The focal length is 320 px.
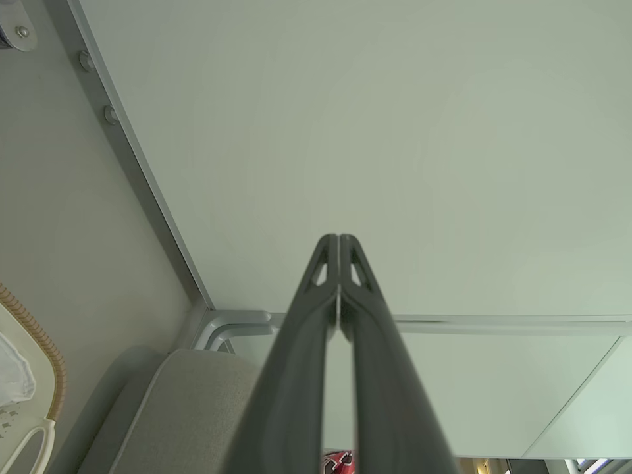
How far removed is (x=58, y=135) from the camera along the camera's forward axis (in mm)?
544

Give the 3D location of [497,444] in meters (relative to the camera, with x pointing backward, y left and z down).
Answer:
(-1.242, -0.723, 0.830)

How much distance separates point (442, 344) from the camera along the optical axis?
0.882m

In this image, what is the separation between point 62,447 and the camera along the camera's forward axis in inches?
21.64

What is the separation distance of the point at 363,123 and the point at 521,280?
52.3 centimetres

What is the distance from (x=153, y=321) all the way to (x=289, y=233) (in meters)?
0.408

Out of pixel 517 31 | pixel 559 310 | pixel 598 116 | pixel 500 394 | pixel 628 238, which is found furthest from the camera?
pixel 500 394

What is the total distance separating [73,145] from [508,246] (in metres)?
0.870

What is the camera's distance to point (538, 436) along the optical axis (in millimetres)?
1150

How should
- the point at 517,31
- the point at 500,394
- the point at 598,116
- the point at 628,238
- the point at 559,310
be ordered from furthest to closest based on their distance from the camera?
the point at 500,394
the point at 559,310
the point at 628,238
the point at 598,116
the point at 517,31

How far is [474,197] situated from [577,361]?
0.653m

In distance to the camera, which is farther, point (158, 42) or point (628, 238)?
point (628, 238)

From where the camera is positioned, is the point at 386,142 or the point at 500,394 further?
the point at 500,394

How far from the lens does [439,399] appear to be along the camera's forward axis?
3.502 feet

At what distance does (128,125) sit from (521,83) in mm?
679

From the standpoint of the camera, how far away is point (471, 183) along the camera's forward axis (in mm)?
585

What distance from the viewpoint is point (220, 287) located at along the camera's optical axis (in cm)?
86.2

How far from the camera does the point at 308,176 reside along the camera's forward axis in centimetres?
62.3

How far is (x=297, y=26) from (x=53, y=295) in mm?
585

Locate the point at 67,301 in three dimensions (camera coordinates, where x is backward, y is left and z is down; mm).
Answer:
(-566, 433, 112)

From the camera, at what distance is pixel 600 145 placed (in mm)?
502

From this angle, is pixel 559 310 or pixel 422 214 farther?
pixel 559 310

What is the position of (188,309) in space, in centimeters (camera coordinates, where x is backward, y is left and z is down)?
(-95.3, 36.9, 20.9)
